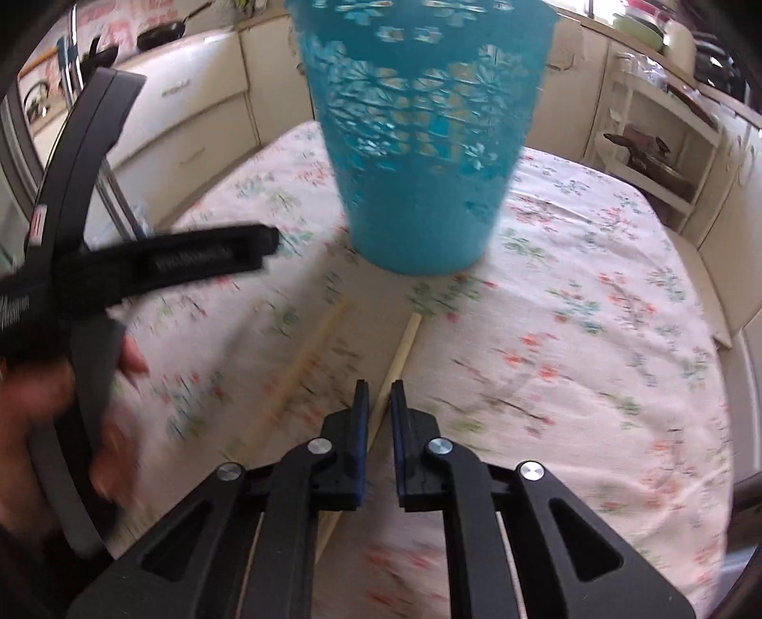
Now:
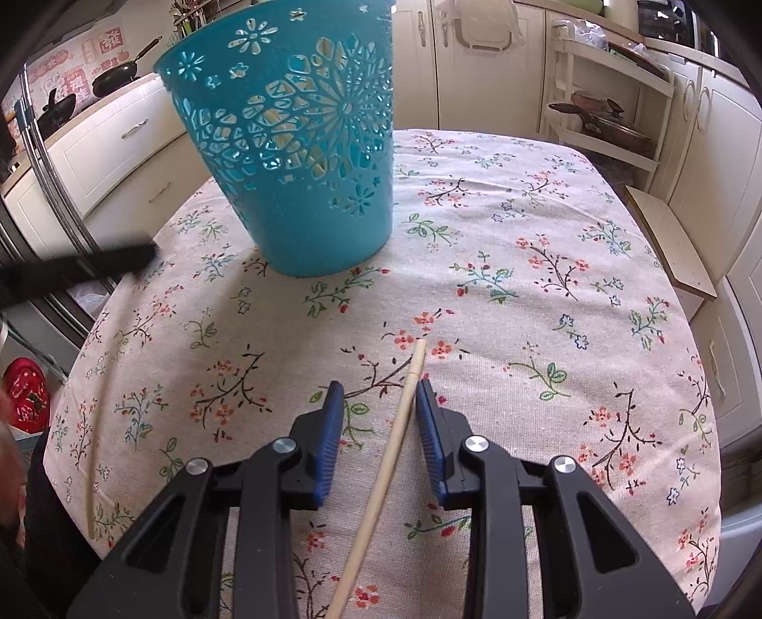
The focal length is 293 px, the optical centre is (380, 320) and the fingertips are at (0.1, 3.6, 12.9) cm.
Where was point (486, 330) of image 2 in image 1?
[583, 360]
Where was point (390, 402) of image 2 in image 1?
[505, 420]
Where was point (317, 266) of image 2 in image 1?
[420, 265]
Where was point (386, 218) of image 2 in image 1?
[494, 230]
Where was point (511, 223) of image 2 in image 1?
[594, 256]
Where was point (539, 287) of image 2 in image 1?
[619, 324]
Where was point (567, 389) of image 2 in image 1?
[640, 421]
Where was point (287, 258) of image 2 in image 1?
[390, 250]
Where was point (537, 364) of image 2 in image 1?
[620, 396]
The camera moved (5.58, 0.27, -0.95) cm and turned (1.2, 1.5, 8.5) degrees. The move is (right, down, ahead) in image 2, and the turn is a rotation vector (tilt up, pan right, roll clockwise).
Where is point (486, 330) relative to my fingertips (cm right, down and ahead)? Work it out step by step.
In image 1: (583, 360)
Lens distortion: too large to triangulate
Estimated depth: about 14.5 cm
Right of the camera: about 5.5 cm
Down from the camera: about 0.5 cm
From the fingertips = (right, down, depth) - fingertips = (5.5, 0.5, 14.5) - (0.1, 3.6, 12.9) = (5.4, -3.1, 1.6) cm
Between the fingers? no
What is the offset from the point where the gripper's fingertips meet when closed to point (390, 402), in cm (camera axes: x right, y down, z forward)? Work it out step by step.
In image 1: (505, 420)
Lens distortion: too large to triangulate
Estimated depth: about 12.9 cm
Right of the camera = (x - centre x) * depth / focal length = (390 - 380) * 12.9 / 293 = 0.4 cm
Down from the camera = (y - centre y) * depth / focal length = (402 - 320) * 12.9 / 293 = 3.6 cm
From the fingertips = (right, down, depth) - fingertips = (0.4, 3.6, 12.9) - (0.1, 3.6, 12.9) = (0.3, 0.0, 0.0) cm
Between the fingers? yes
